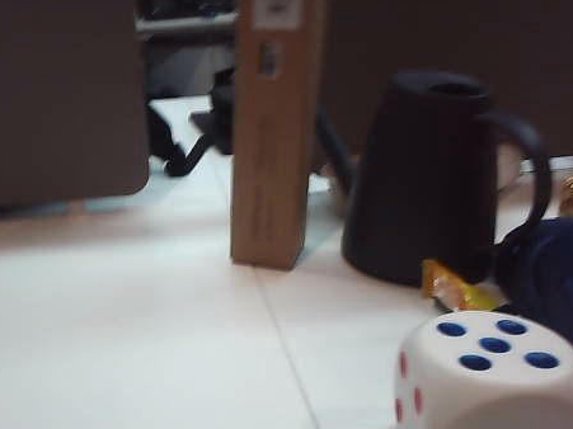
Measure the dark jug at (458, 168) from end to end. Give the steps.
Physical size ≈ 18.0 cm
Edges: (417, 285), (486, 89)
Size in the image = √((486 - 417)² + (285 - 89)²) = 208 px
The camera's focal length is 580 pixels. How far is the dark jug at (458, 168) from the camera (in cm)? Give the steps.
Depth = focal length × physical size / size in the image = 580 × 18.0 / 208 = 50.2 cm
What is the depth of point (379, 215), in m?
0.560
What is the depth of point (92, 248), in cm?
68.0
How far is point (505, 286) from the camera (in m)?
0.532
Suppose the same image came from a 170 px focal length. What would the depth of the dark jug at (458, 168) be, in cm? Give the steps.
Depth = focal length × physical size / size in the image = 170 × 18.0 / 208 = 14.7 cm
